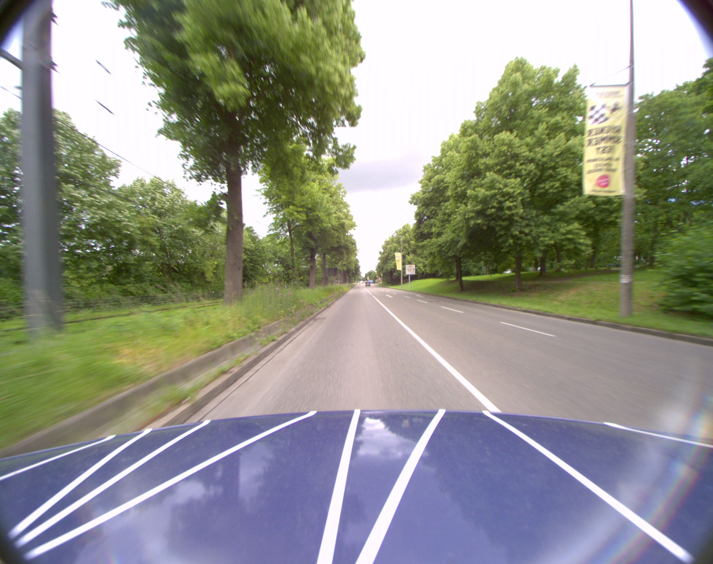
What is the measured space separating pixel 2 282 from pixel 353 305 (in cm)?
1908

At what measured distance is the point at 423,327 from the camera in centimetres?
877

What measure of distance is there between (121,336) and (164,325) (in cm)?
65

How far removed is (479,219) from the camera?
15257 millimetres

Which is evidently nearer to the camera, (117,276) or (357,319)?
(357,319)

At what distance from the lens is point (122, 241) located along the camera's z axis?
73.5 ft

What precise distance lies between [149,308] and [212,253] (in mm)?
15115

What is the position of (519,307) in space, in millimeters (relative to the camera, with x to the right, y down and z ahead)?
(8272, 1137, 12790)

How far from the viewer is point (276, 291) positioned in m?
9.53

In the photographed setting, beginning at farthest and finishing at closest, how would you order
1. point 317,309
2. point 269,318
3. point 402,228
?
point 402,228 > point 317,309 > point 269,318

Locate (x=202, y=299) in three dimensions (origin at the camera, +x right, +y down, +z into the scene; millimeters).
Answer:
(-18576, 1800, 29956)

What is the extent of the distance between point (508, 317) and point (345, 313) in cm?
766

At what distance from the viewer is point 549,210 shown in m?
15.7

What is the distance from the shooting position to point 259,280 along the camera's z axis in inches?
2068

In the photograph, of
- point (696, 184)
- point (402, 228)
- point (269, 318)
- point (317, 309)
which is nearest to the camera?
point (269, 318)

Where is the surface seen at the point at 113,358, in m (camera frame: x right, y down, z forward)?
(-3.70, 1.12, 3.79)

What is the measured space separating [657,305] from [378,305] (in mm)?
12320

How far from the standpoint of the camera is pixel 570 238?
13484 mm

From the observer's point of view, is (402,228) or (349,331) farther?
(402,228)

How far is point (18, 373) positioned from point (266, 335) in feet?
13.6

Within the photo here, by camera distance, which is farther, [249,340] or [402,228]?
[402,228]

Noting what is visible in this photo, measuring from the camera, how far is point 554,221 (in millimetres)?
14603

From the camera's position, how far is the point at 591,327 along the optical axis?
861cm
